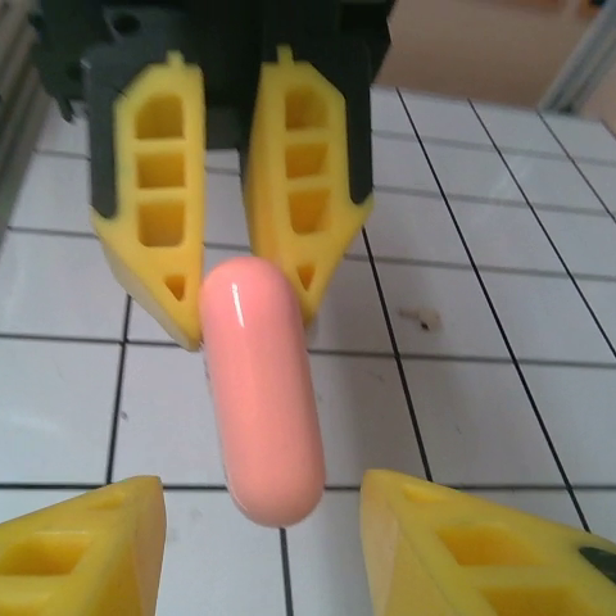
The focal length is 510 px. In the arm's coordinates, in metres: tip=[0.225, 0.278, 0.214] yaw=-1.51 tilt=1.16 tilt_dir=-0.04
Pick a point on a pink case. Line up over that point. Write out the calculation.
Pink case: pixel (261, 385)
Going straight down, the gripper lands at: (253, 511)
Offset right in the picture ≈ -0.002 m
Offset up in the picture ≈ 0.020 m
Picture right, in the arm's axes = (cos(yaw), sin(yaw)) = (cos(-1.51), sin(-1.51)) = (0.061, -0.998)
Picture up, in the arm's axes = (-sin(yaw), cos(yaw)) = (0.998, 0.061)
Move = offset right × picture right + offset up × picture up = -0.002 × (0.061, -0.998) + 0.020 × (0.998, 0.061) = (0.020, 0.003) m
Goal = tip + move = (0.225, 0.278) + (0.020, 0.003) = (0.245, 0.281) m
Distance to move = √(0.020² + 0.003²) = 0.02022 m
Lined up before the move (within 0.02 m)? 0.02022 ≥ 0.02, so no
